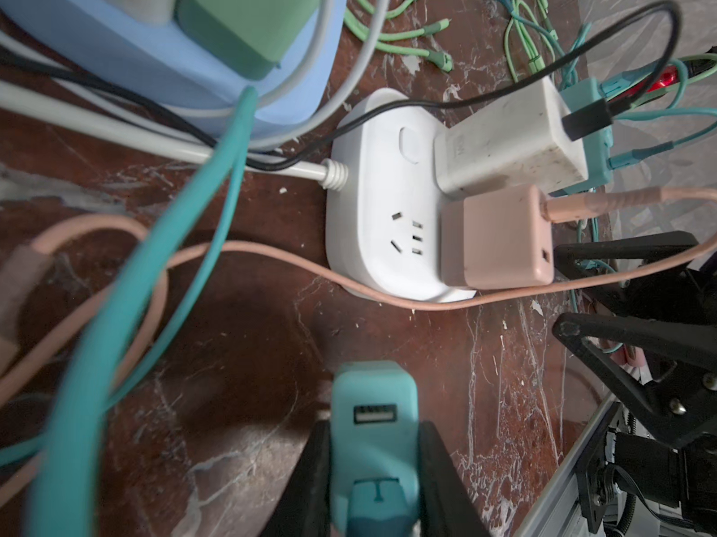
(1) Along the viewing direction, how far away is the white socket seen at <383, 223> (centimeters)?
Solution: Approximately 13.4 centimeters.
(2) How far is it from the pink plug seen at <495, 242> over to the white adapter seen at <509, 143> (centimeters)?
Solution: I'd say 4.0 centimeters.
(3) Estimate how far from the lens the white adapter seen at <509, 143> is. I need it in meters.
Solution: Maybe 0.126 meters.
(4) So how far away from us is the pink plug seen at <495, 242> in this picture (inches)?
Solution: Its depth is about 5.1 inches.
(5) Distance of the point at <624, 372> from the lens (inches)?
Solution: 6.1 inches.
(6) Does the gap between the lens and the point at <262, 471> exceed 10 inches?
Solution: no
